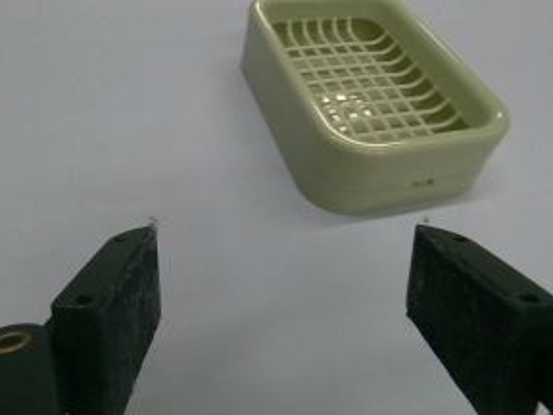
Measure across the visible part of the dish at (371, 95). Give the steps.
Physical size ~ 10.3 cm
Edge pixels: (260, 107), (505, 107)
Apparent size = 505 - 260 = 245 px
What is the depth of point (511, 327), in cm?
6.8
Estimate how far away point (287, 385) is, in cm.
12.8
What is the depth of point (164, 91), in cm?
21.0
